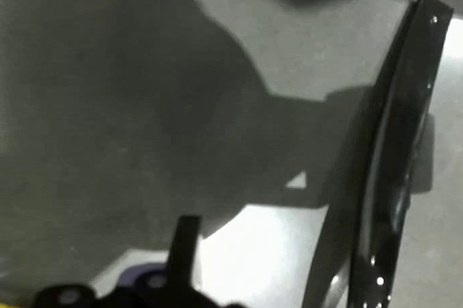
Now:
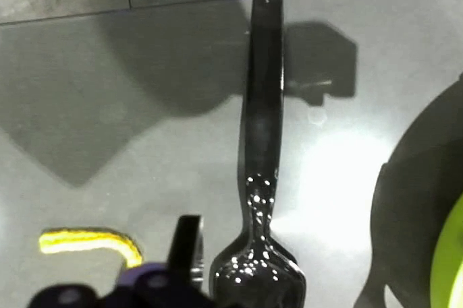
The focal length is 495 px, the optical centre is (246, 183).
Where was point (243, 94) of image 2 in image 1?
[347, 144]
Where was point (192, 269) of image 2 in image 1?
on the gripper
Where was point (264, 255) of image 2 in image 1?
out of view
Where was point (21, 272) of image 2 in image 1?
out of view
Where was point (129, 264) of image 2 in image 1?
out of view
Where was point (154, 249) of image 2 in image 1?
out of view
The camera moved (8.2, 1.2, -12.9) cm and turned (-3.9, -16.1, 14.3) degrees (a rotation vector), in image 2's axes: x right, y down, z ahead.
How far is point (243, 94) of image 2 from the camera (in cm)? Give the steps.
In image 1: (347, 144)
Lens distortion: small
Corrected for the turn = (347, 144) rotated by (3.9, 16.1, -14.3) degrees = (486, 59)
Parallax in x = 486 - 243 = 243 px
Pixels from centre = 486 - 246 = 240 px
Depth = (focal length * move right - pixels from centre * move ahead) / parallax = (495 * 8.2 - 240 * (-12.9)) / 243 = (4059 - (-3096)) / 243 = 7155 / 243 = 29.4 cm
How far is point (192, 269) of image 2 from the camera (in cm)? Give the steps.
In image 1: it moves with the camera, so can't triangulate
Depth ≈ 12.6 cm
